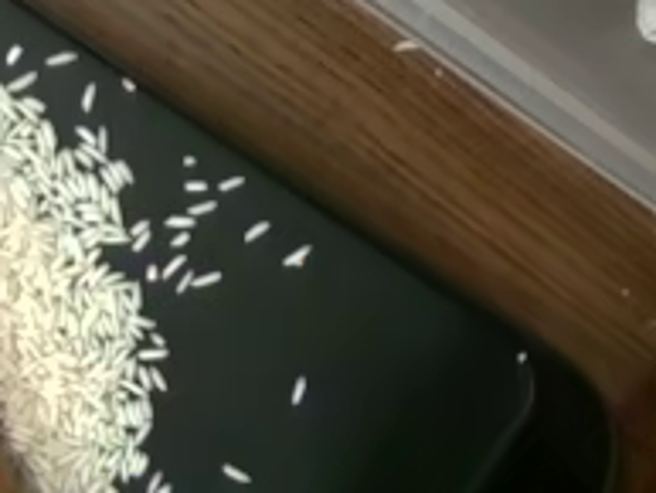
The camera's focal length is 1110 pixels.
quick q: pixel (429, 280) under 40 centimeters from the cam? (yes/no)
Yes
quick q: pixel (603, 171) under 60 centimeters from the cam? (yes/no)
Yes
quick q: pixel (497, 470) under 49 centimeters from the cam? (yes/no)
Yes
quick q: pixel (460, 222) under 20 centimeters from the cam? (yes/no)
No
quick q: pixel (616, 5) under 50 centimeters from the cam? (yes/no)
Yes
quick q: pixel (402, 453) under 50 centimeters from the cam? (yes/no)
Yes
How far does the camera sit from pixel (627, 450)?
Approx. 28.0 centimeters
